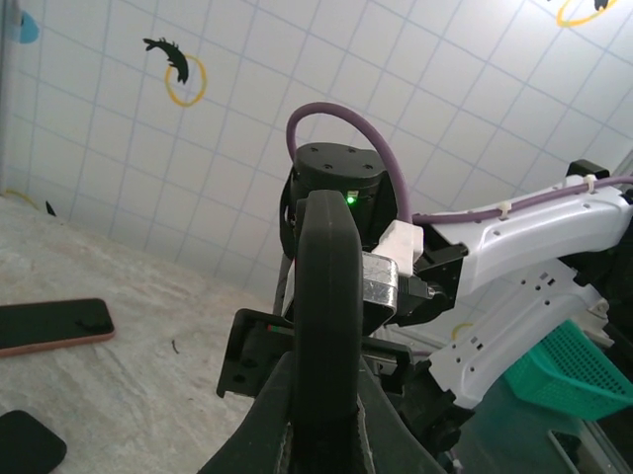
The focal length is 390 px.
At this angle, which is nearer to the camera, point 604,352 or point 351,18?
point 351,18

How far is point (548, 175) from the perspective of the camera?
0.687m

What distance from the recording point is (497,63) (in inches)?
24.08

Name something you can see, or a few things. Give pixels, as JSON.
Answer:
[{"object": "green basket", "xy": [568, 370]}]

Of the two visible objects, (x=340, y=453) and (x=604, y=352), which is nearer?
(x=340, y=453)

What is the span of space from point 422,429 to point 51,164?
2.432 ft

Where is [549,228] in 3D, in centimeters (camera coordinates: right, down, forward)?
(20.1, -0.9, 33.0)

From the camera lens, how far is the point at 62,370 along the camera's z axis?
0.438 metres

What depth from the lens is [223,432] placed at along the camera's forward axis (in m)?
0.458

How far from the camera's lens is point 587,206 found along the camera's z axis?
34.1 cm

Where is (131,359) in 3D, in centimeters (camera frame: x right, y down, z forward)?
(-23.4, 15.4, 48.8)

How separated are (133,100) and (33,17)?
0.179 meters

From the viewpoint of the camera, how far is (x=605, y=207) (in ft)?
1.108

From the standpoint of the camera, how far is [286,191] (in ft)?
0.889

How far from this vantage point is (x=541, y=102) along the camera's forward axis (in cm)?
63.5

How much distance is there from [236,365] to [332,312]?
0.160 metres

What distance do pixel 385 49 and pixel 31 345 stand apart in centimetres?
62.7

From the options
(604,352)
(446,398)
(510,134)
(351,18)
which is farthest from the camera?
(604,352)
